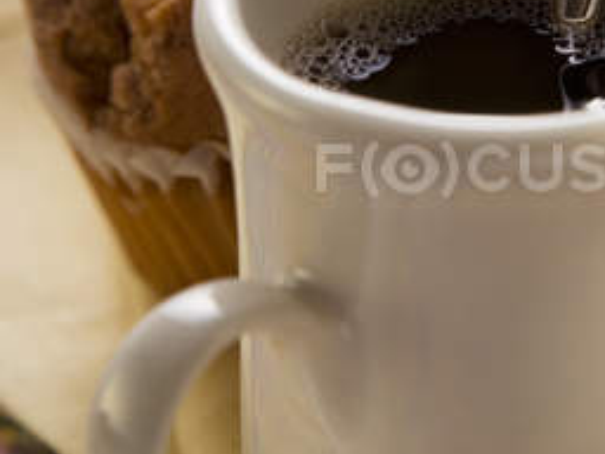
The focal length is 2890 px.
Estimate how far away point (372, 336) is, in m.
0.334
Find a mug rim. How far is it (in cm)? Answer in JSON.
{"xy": [417, 121], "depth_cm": 32.2}
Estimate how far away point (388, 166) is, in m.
0.325
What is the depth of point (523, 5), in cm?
38.0
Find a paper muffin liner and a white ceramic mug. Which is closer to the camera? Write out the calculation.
Paper muffin liner: pixel (159, 199), depth: about 42.3 cm
White ceramic mug: pixel (516, 303), depth: about 32.8 cm
Compare the depths: 32.8 < 42.3
Answer: white ceramic mug
